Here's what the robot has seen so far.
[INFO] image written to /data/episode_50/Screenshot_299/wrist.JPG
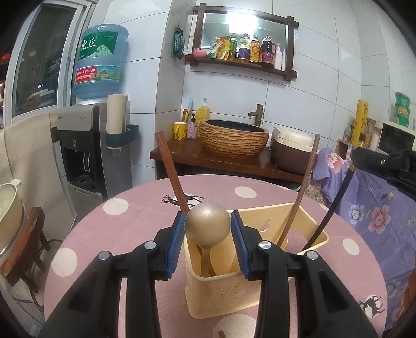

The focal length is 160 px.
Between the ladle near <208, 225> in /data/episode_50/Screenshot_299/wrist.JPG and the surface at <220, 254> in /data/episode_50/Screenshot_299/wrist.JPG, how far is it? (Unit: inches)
3.8 inches.

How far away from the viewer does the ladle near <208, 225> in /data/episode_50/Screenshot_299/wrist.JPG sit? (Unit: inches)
4.2 inches.

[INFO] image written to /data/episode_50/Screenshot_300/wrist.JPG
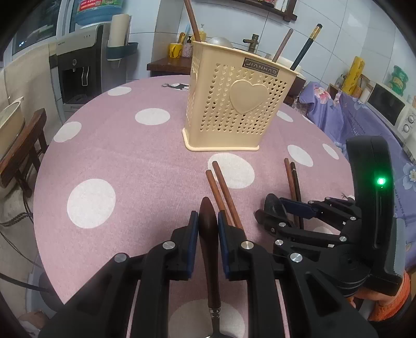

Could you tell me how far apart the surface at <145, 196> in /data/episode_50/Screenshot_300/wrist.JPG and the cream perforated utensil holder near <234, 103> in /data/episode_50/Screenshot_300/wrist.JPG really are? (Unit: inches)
6.3 inches.

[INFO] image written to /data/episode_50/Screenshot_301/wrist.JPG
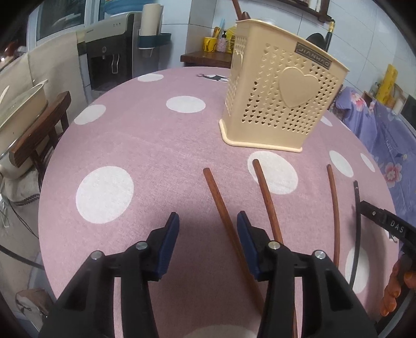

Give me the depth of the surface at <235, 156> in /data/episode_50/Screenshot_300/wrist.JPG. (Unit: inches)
10.0 inches.

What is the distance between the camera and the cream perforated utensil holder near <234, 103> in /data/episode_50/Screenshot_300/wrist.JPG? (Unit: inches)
7.5 inches.

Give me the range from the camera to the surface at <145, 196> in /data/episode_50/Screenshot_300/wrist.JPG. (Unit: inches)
6.9 inches.

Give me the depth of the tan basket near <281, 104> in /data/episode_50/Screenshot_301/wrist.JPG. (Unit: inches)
6.2 inches.

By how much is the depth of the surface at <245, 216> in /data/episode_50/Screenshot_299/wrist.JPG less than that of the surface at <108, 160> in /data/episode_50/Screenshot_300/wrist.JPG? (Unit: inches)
1.2 inches.

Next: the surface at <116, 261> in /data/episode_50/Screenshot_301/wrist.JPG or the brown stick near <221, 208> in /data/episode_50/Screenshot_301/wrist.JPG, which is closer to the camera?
The surface at <116, 261> in /data/episode_50/Screenshot_301/wrist.JPG.

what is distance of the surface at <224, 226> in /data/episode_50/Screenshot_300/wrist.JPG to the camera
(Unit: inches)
3.8 inches.

